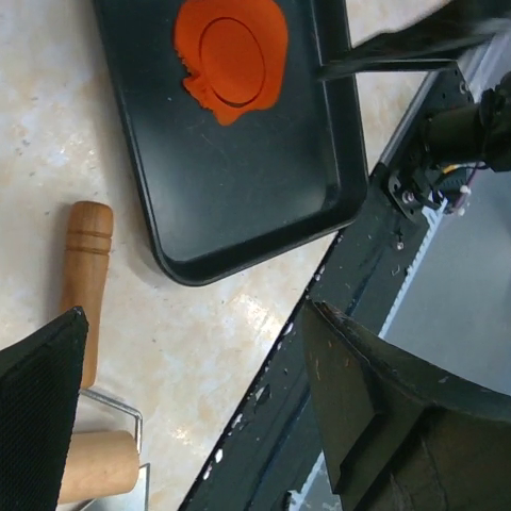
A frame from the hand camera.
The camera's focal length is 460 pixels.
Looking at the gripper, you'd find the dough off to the right in this shot.
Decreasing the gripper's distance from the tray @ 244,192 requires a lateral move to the right.
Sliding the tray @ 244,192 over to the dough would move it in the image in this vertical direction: up.
